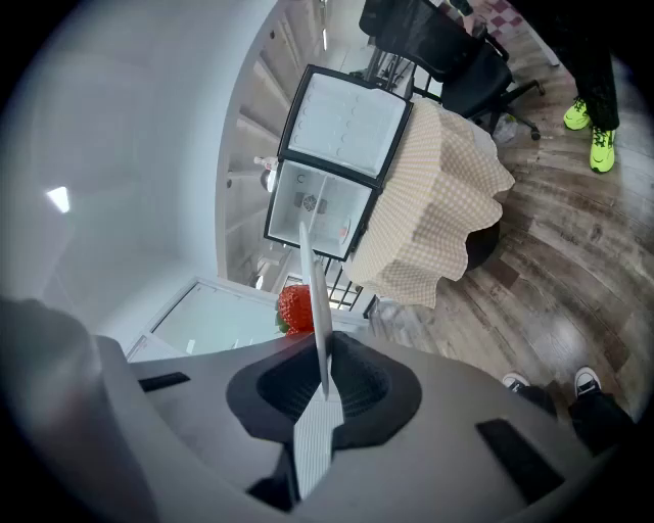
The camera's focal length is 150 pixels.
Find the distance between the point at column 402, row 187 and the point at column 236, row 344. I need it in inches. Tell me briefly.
About 72.6 in.

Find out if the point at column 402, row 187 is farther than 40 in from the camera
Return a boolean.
False

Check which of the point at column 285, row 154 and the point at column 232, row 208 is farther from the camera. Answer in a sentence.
The point at column 232, row 208 is deeper.

